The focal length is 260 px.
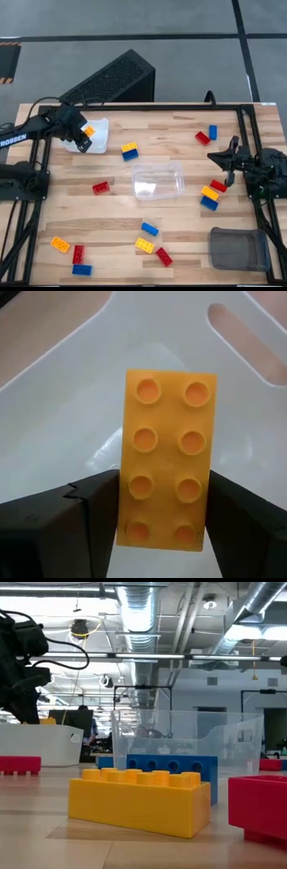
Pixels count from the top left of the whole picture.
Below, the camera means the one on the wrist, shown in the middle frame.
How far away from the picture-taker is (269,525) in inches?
2.44

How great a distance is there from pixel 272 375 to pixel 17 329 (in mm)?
205

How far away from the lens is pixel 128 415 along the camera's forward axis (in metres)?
0.10

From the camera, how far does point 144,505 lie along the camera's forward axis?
0.307 ft

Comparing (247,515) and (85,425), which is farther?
(85,425)

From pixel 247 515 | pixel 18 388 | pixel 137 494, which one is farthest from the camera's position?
pixel 18 388

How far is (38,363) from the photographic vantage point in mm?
140

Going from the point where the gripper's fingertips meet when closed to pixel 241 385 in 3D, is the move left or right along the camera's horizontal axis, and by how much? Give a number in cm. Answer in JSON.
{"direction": "right", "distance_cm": 6.0}

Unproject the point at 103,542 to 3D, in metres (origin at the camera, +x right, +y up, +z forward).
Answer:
(-0.011, -0.029, 0.067)

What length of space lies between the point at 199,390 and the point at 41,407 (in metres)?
0.12

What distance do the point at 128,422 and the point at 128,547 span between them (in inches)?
4.62

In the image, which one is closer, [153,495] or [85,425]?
[153,495]

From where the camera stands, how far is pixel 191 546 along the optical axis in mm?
93

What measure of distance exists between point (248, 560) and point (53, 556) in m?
0.05

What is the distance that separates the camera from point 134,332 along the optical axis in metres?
0.19

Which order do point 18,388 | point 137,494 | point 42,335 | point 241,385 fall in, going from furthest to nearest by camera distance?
point 42,335
point 241,385
point 18,388
point 137,494

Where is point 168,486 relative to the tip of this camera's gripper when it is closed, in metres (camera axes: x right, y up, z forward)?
(0.002, 0.001, -0.016)

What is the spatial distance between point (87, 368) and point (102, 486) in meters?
0.13

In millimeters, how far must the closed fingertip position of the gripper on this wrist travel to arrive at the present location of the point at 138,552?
93

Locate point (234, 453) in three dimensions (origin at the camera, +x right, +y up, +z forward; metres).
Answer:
(0.066, -0.014, 0.192)

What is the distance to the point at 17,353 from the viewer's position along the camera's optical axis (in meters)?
0.20

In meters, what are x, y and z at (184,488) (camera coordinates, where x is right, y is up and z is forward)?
(0.015, -0.020, 0.093)

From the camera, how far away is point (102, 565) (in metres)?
0.07

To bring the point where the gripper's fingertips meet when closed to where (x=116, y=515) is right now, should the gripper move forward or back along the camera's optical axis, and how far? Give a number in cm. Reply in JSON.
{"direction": "back", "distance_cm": 2.5}

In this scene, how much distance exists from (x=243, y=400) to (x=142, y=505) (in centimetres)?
12.8

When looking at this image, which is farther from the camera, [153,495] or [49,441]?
[49,441]

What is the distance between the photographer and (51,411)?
7.17 inches
